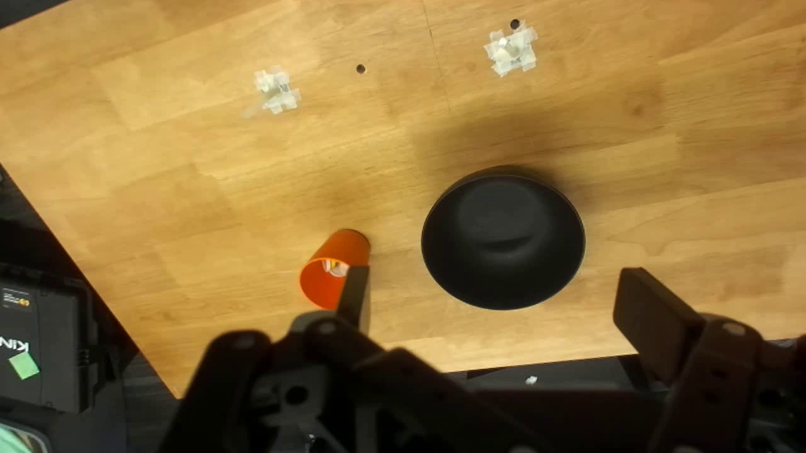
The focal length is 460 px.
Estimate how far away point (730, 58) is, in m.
0.43
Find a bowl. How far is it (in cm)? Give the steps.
Position in the image: (504, 245)
Opposite edges: (436, 200), (569, 282)
Size in pixels = √((569 - 436)² + (282 - 200)²) = 156 px
Actual size ≈ 17.1 cm
Distance from the camera = focal length · actual size / size in pixels = 460 · 17.1 / 156 = 50.4 cm
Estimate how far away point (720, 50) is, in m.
0.43
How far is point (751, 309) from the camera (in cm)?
55.6
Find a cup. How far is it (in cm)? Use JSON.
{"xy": [343, 248], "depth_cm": 53.7}
